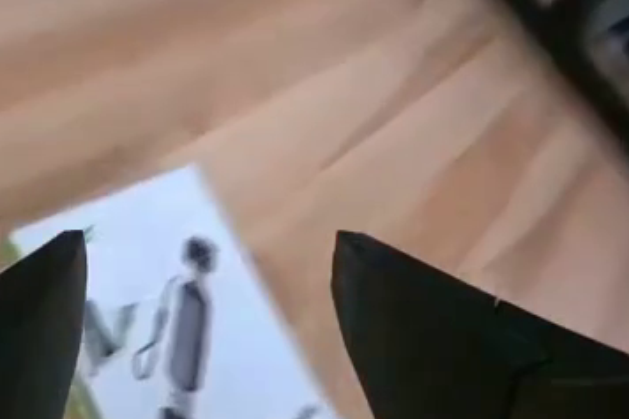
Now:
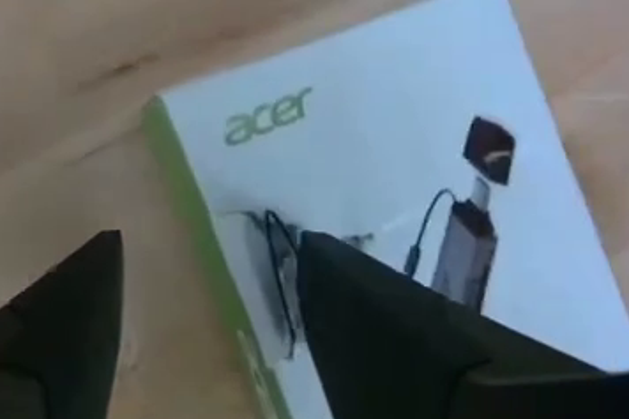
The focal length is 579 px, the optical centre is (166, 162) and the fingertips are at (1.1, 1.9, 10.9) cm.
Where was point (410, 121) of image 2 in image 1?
[154, 240]
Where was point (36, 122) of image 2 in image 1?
out of view
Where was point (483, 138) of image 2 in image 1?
[196, 248]
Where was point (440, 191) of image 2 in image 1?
[174, 277]
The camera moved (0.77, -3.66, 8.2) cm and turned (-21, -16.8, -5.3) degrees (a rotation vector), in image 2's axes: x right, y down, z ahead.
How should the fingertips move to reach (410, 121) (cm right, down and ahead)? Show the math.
Match in image 1: (154, 240)
Lens distortion: small
Without the rotation = (154, 240) rotated by (21, 16.8, 5.3) degrees = (334, 29)
Shift in y = 29 - 121 = -92 px
Pixels from centre = 29 - 162 = -133 px
Depth = (focal length * move down - pixels from centre * move ahead) / shift = (579 * (-3.66) - (-133) * 8.2) / (-92) = (-2119.14 - (-1090.6)) / (-92) = -1028.54 / (-92) = 11.2 cm
Right of the camera = (x - centre x) * depth / focal length = (410 - 166) * 11.2 / 579 = 4.7 cm
Down from the camera = (y - centre y) * depth / focal length = (121 - 162) * 11.2 / 579 = -0.8 cm
Offset = (right, down, depth) - fingertips = (4.7, -0.8, 11.2) - (1.1, 1.9, 10.9) = (3.6, -2.7, 0.3) cm
Would closing now pinch that exact spot? no
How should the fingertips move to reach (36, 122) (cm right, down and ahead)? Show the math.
Match in image 1: out of view, so can't triangulate
Depth: about 11.2 cm
Right of the camera = (x - centre x) * depth / focal length = (36 - 166) * 11.2 / 579 = -2.5 cm
Down from the camera = (y - centre y) * depth / focal length = (122 - 162) * 11.2 / 579 = -0.8 cm
Offset = (right, down, depth) - fingertips = (-2.5, -0.8, 11.2) - (1.1, 1.9, 10.9) = (-3.6, -2.7, 0.3) cm
Would closing now pinch that exact spot? no
